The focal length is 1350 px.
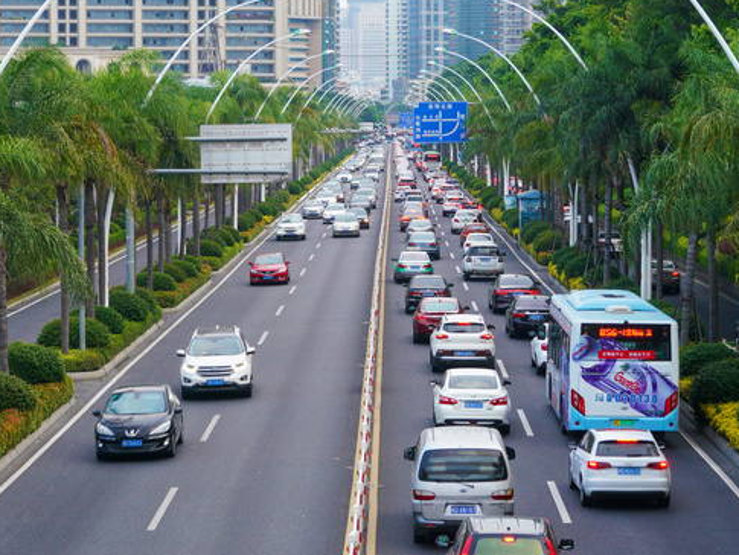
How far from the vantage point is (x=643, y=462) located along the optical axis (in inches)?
869

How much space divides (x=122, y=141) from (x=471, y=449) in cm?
2465

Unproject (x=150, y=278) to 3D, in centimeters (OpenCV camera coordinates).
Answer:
(-825, 3, 5069)

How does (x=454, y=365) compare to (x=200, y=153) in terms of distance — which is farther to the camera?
(x=200, y=153)

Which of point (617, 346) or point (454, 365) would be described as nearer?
point (617, 346)

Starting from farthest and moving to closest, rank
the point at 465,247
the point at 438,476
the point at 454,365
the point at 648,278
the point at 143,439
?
the point at 465,247, the point at 648,278, the point at 454,365, the point at 143,439, the point at 438,476

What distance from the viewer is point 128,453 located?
26417 millimetres

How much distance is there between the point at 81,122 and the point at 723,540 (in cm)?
2064

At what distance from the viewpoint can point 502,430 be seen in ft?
94.5

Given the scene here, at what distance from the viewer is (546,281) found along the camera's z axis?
190 feet

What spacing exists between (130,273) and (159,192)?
18.6ft

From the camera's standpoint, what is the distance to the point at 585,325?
2712cm

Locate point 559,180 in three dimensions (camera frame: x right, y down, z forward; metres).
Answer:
(7.98, -4.06, 56.58)

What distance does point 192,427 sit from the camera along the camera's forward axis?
30.3m

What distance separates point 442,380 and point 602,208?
50.3 meters

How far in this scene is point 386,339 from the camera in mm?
43417

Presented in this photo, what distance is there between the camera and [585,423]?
27.1 metres

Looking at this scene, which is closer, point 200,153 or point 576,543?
point 576,543

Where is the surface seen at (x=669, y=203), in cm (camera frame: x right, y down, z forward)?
(744, -183, 3346)

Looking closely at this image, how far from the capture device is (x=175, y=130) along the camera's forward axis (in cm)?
4777

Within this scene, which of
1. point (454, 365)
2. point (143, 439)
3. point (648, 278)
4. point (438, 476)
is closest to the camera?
point (438, 476)

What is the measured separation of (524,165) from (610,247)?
1977 cm

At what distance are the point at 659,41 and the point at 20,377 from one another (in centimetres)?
2278
